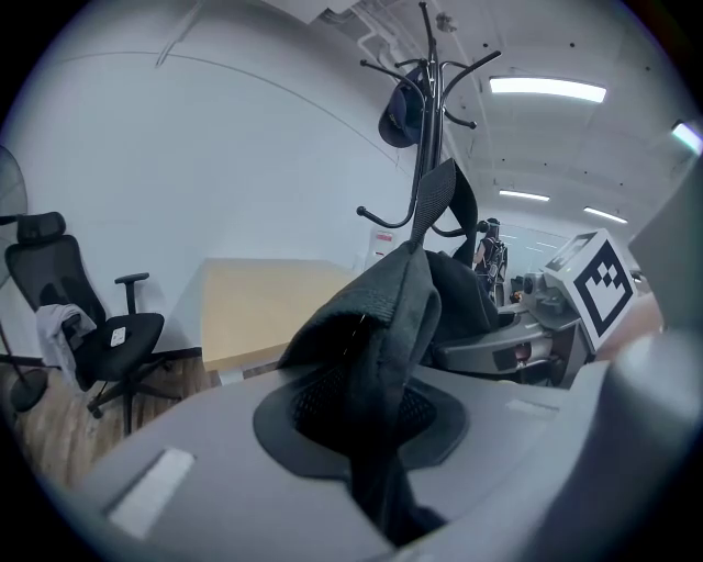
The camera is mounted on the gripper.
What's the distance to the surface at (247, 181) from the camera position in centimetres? Roughly 90.6 cm.
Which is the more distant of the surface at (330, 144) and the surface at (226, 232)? The surface at (330, 144).
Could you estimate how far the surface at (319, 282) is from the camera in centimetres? Roughly 82.2 cm.
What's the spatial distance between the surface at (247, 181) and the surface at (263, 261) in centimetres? Roughly 56.4 cm.
